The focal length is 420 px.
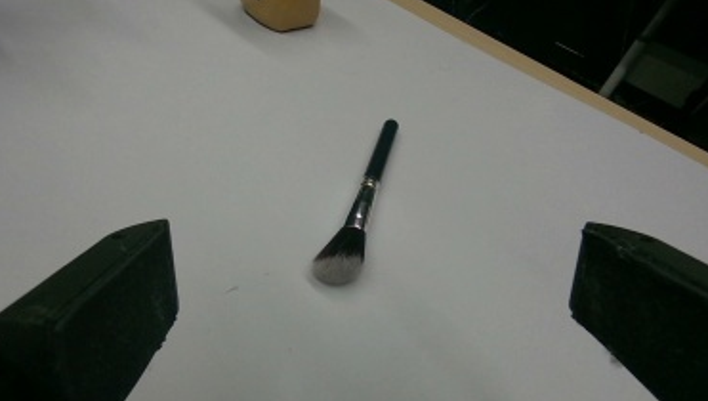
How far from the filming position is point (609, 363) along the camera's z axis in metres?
0.21

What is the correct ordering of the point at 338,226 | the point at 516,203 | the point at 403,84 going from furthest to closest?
the point at 403,84
the point at 516,203
the point at 338,226

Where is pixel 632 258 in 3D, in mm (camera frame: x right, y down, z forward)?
(52, 11, 80)

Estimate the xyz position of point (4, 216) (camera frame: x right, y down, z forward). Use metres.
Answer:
(-0.181, 0.008, 0.205)

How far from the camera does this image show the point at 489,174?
0.998 ft

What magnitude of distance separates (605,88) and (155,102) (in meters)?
1.60

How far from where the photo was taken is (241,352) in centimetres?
17.9

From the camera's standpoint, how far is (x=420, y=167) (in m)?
0.30

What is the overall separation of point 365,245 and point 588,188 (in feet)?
0.61

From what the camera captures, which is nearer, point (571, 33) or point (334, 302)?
point (334, 302)

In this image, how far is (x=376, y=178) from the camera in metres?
0.27

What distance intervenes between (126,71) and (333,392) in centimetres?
28.2

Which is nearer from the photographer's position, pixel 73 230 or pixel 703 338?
pixel 703 338

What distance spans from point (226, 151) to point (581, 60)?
1.86 meters

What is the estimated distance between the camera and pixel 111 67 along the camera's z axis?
0.31 metres

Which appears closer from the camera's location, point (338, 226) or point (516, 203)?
point (338, 226)

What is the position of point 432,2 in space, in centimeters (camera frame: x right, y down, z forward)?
(29.3, -74.5, 159.1)

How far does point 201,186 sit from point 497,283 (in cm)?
18.0

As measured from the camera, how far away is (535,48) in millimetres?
1781

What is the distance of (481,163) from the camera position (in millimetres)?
312

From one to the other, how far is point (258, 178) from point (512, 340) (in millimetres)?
170

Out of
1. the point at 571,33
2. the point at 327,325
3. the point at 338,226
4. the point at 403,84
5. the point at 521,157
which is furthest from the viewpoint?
the point at 571,33

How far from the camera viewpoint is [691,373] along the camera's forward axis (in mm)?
69
